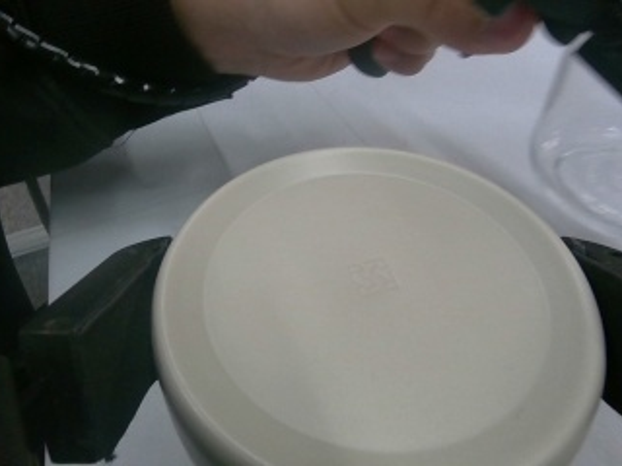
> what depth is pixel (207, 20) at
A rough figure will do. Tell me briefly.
Roughly 18 cm.
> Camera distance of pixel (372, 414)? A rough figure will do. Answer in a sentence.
It's roughly 6 cm from the lens.
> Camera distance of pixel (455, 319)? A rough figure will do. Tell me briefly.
Close to 7 cm.
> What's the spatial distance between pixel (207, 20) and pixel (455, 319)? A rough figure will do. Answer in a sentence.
I get 16 cm.
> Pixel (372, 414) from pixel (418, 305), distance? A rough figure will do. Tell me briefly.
Around 2 cm, point to point.
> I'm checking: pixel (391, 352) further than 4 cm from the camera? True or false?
true
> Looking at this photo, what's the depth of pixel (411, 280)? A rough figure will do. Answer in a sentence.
That's 7 cm.
